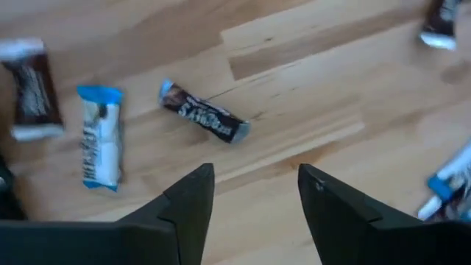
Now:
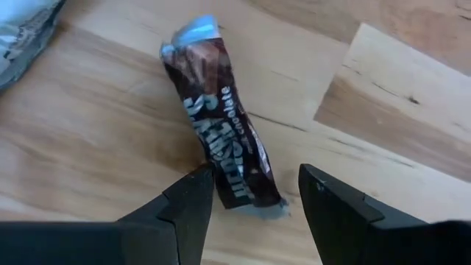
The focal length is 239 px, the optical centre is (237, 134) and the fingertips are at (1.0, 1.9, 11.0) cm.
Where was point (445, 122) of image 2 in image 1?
[290, 35]
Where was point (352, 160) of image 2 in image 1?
[267, 83]
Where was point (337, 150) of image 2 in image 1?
[257, 83]
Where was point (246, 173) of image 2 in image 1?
[222, 121]
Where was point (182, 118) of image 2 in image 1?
[184, 122]
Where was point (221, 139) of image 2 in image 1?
[202, 116]
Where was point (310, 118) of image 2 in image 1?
[233, 81]
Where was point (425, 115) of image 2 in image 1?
[278, 40]
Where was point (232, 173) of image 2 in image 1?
[218, 126]
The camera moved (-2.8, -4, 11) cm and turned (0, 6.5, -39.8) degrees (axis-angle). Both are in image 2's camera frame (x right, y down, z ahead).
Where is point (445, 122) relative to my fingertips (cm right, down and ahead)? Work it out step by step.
Same point in image 1: (290, 35)
Lens distortion: small
With the camera's turn undone = (290, 35) rotated by (0, -6.5, 39.8) degrees = (313, 84)
Parallax in x = 313 - 445 = -132 px
Pixels from centre = 313 - 237 = 76 px
Depth = (focal length × move right - pixels from centre × move ahead) / parallax = (239 × (-2.8) - 76 × 11) / (-132) = (-669.2 - 836) / (-132) = -1505.2 / (-132) = 11.4 cm
Right of the camera ≈ 10.1 cm
Down from the camera ≈ -0.6 cm
Offset = (right, down, depth) - fingertips = (10.1, -0.6, 11.4) - (1.0, 1.9, 11.0) = (9.1, -2.5, 0.4) cm
Would closing now pinch that exact spot? no
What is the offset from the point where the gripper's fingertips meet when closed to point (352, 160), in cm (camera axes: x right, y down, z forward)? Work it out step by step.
Same point in image 1: (267, 83)
Lens distortion: small
With the camera's turn undone = (267, 83) rotated by (0, -6.5, 39.8) degrees = (267, 105)
Parallax in x = 267 - 352 = -85 px
Pixels from centre = 267 - 237 = 30 px
Depth = (focal length × move right - pixels from centre × move ahead) / parallax = (239 × (-2.8) - 30 × 11) / (-85) = (-669.2 - 330) / (-85) = -999.2 / (-85) = 11.8 cm
Right of the camera = (x - centre x) × depth / focal length = (352 - 237) × 11.8 / 239 = 5.7 cm
Down from the camera = (y - centre y) × depth / focal length = (160 - 134) × 11.8 / 239 = 1.3 cm
Offset = (right, down, depth) - fingertips = (5.7, 1.3, 11.8) - (1.0, 1.9, 11.0) = (4.7, -0.6, 0.8) cm
Would closing now pinch that exact spot? maybe
